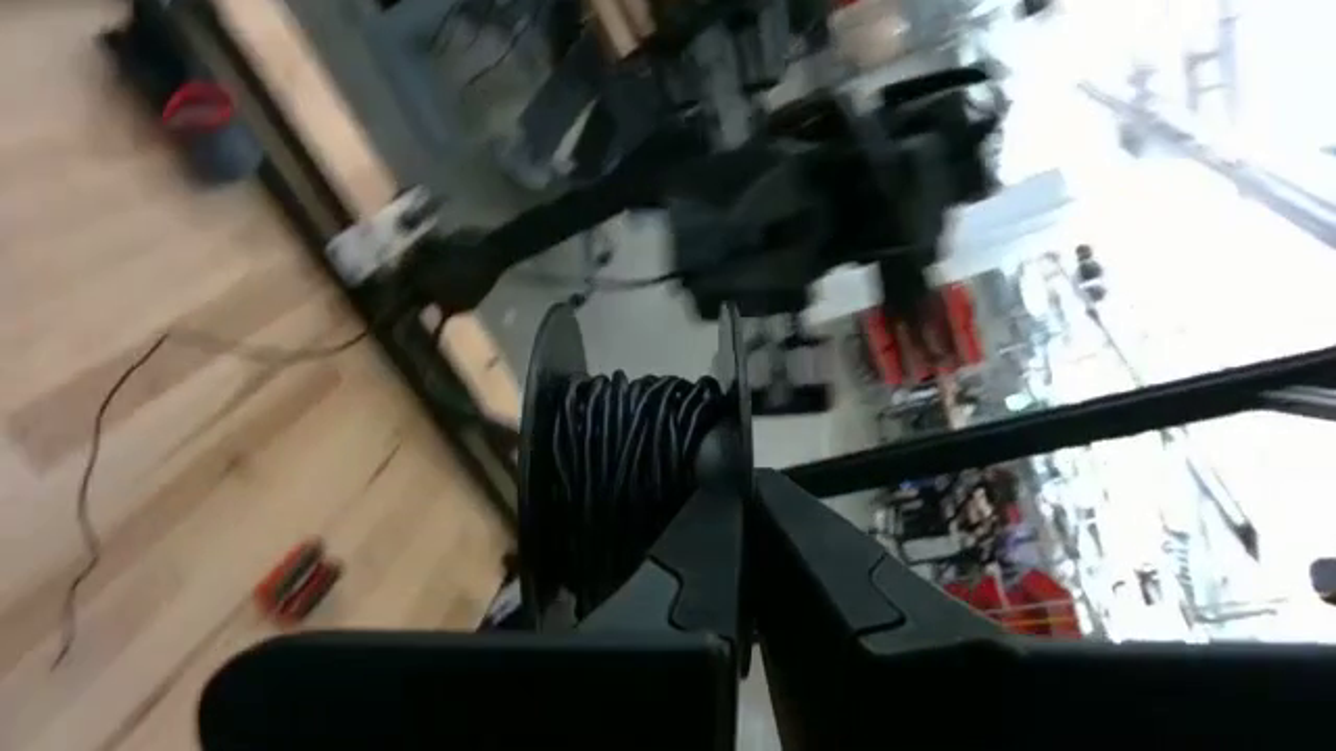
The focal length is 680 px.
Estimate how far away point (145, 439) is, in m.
0.520
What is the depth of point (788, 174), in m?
0.288
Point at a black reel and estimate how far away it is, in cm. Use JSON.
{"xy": [629, 439], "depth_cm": 11.5}
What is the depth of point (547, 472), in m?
0.117
